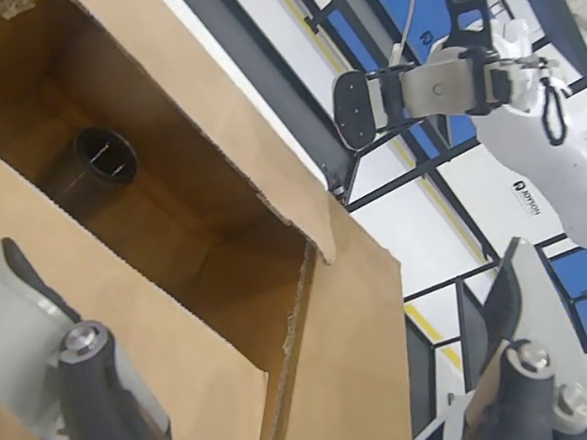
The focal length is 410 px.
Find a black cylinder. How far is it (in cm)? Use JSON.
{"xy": [70, 182], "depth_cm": 30.0}
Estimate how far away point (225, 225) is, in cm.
40.4
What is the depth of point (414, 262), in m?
2.492
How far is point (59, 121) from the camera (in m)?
0.354
